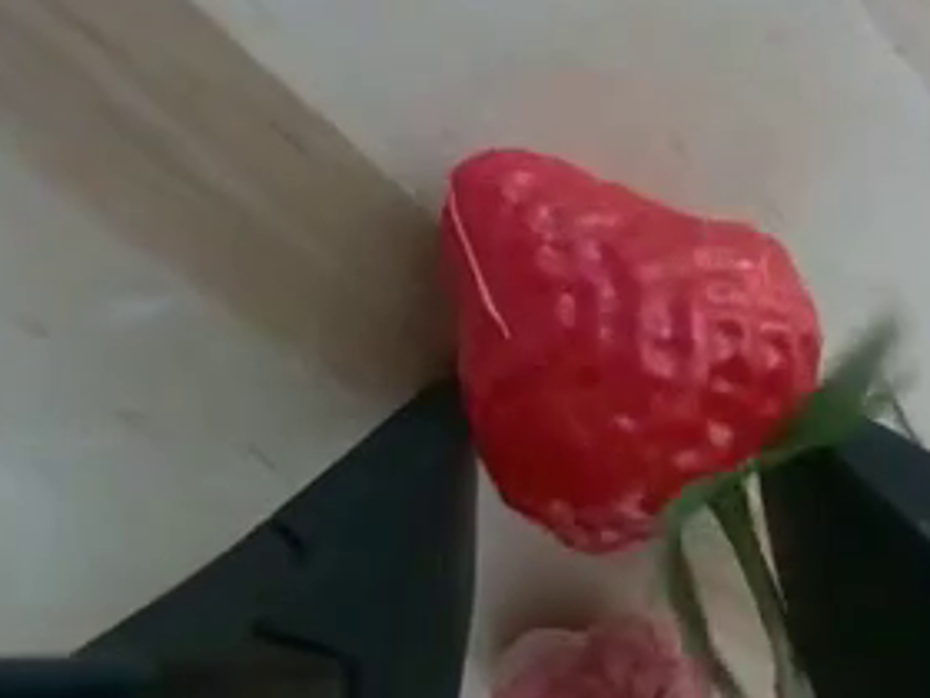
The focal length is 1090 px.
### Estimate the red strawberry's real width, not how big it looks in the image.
2.8 centimetres.

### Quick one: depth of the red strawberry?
8.7 centimetres.

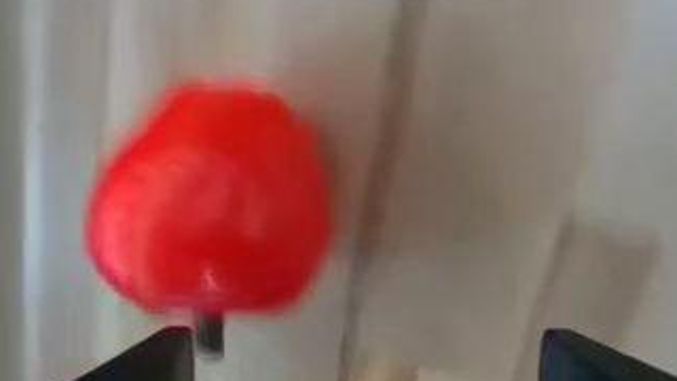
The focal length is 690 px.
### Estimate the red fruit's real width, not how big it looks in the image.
5.4 centimetres.

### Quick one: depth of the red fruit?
15.2 centimetres.

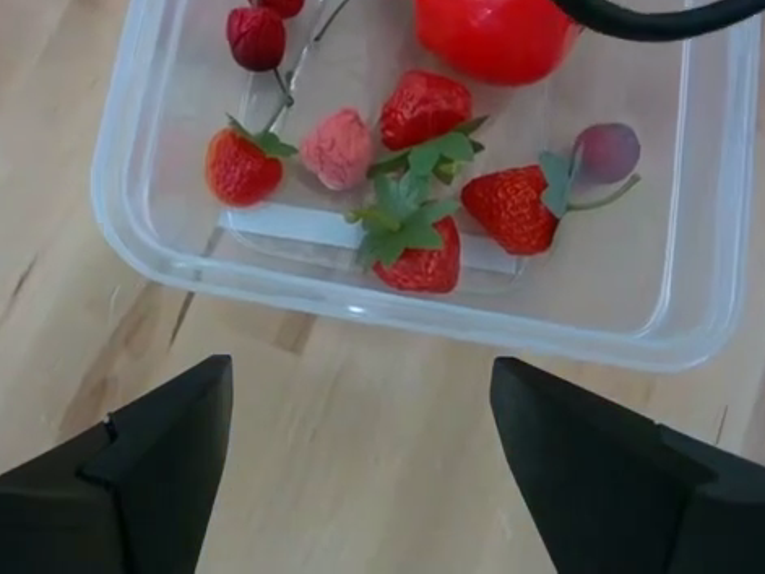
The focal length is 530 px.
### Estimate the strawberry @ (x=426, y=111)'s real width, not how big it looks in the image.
3.1 centimetres.

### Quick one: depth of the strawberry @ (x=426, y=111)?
18.0 centimetres.

